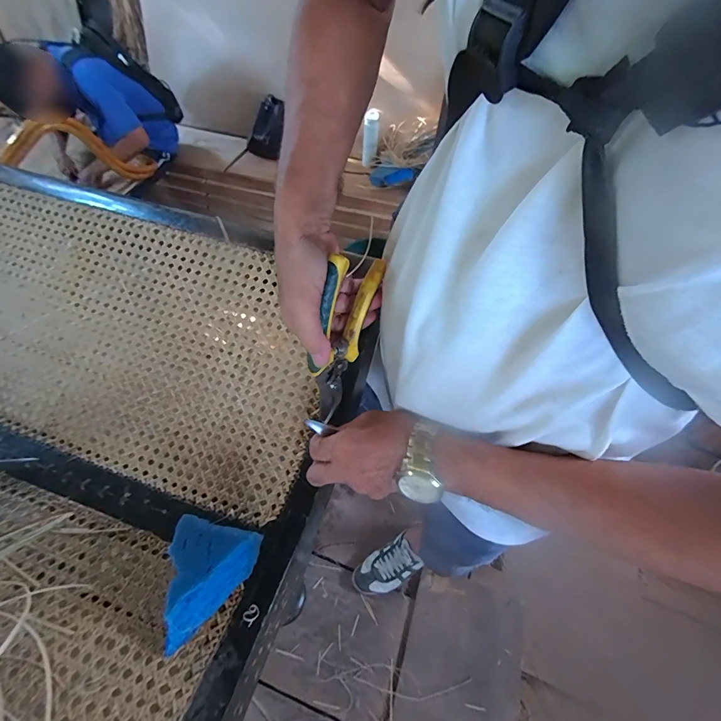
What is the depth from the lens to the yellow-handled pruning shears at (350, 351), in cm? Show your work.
Opposite edges: (384, 259), (316, 426)
Actual size across the view ~ 18.5 cm
Size in pixels = sqrt((384 - 316)**2 + (426 - 259)**2) = 180 px
Focal length ~ 370 px
Depth = focal length * actual size / size in pixels = 370 * 18.5 / 180 = 38.0 cm
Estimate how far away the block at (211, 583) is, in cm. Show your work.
Opposite edges: (206, 520), (170, 656)
Actual size across the view ~ 12.6 cm
Size in pixels = sqrt((206 - 170)**2 + (656 - 520)**2) = 141 px
Depth = focal length * actual size / size in pixels = 370 * 12.6 / 141 = 33.1 cm
